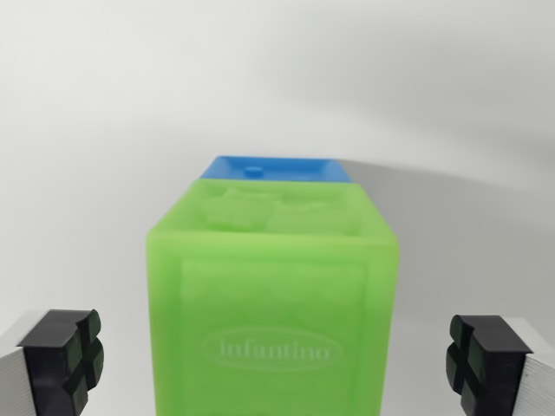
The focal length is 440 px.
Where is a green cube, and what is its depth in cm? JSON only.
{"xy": [272, 275], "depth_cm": 9.2}
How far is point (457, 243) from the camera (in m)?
0.200
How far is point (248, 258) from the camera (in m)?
0.091
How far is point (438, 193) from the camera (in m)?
0.193
